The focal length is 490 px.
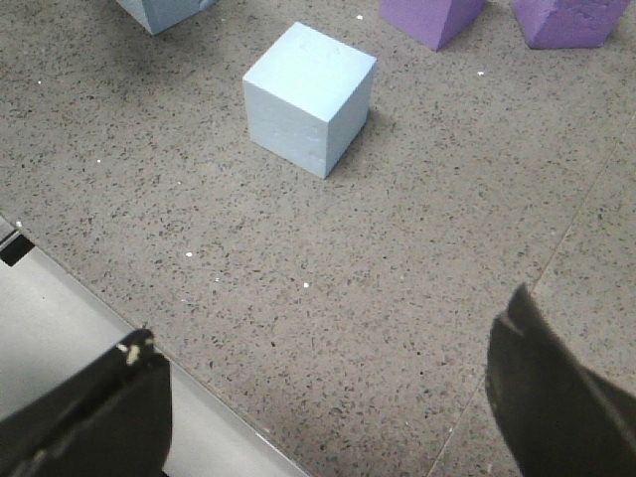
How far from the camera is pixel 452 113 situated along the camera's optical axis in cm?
35.7

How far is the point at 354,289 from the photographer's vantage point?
290 mm

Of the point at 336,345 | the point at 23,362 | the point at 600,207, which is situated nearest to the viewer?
the point at 336,345

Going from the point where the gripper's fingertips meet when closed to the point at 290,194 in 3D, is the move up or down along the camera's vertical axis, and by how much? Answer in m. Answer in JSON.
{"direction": "up", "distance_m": 0.053}

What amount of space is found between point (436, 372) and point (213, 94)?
0.242 meters

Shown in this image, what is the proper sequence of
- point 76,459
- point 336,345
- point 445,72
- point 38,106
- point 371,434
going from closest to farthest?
1. point 76,459
2. point 371,434
3. point 336,345
4. point 38,106
5. point 445,72

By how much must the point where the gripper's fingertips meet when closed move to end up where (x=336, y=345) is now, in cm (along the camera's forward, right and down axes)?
(15.7, 0.9, 3.4)

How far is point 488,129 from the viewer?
35.1cm

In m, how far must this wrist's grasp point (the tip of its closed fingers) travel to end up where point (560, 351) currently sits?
0.050

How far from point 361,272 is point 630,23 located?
0.329 meters

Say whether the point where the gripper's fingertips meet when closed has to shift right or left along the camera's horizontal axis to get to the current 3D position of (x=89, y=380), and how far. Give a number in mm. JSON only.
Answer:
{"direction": "left", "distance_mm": 43}

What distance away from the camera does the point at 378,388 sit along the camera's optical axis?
0.264m

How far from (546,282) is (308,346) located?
0.148 m

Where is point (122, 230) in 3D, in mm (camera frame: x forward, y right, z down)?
(303, -118, 2)

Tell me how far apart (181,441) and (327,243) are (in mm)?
925

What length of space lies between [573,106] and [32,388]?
1181 millimetres

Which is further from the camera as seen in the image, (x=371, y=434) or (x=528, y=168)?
(x=528, y=168)

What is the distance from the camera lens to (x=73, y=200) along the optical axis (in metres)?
0.312

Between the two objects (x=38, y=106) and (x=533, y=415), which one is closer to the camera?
(x=533, y=415)

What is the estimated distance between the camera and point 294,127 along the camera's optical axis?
29.6cm

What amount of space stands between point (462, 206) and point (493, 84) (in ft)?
0.373

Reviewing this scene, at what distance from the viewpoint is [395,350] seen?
27.4 centimetres

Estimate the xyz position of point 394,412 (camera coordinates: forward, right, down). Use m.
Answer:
(0.258, 0.042, 0.098)

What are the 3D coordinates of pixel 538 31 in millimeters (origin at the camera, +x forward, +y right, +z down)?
(377, 170, -149)

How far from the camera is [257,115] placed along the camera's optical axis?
31.0 cm

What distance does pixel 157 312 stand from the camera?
0.917 feet

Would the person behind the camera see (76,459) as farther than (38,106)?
No
